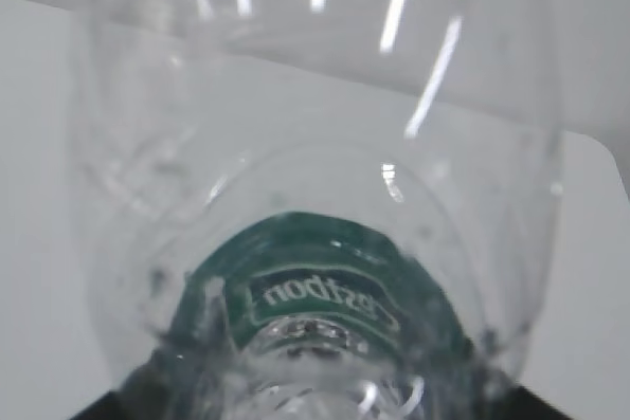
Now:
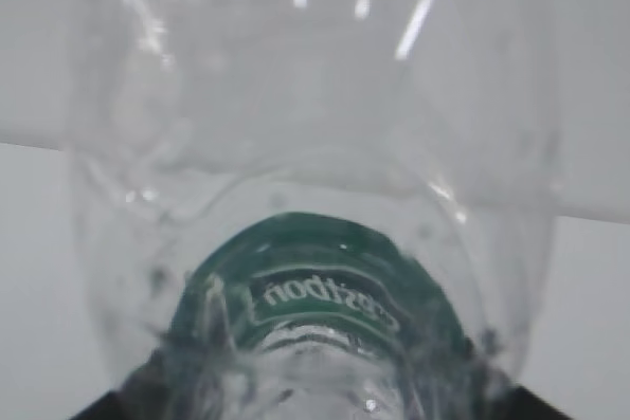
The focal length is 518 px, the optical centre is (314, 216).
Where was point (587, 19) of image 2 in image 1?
out of view
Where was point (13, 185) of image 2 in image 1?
out of view
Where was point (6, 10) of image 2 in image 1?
out of view
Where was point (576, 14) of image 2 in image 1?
out of view
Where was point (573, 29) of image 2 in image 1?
out of view
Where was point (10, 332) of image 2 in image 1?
out of view
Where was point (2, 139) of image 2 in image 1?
out of view
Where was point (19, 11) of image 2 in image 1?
out of view
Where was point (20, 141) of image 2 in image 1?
out of view
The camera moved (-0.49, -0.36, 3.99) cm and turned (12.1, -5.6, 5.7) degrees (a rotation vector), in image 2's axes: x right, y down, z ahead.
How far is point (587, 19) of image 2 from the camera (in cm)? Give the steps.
Match in image 1: out of view, so can't triangulate
Depth: about 36.0 cm
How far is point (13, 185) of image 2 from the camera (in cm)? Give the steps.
Match in image 1: out of view, so can't triangulate
Depth: about 44.3 cm
